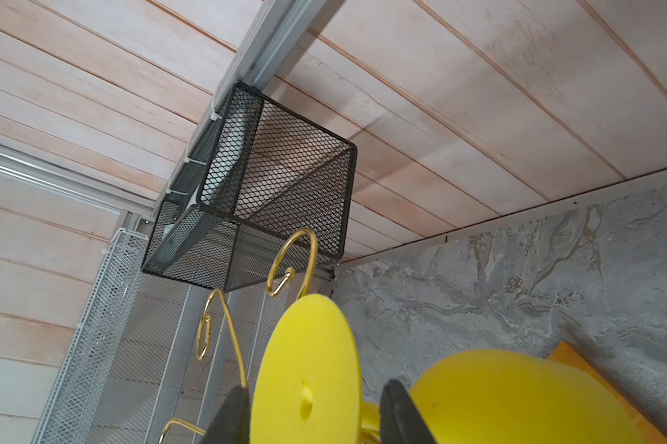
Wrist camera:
Tell the distance of the fingers tips to the yellow disc at (306, 389). The fingertips are 1.5 inches from the yellow disc at (306, 389).
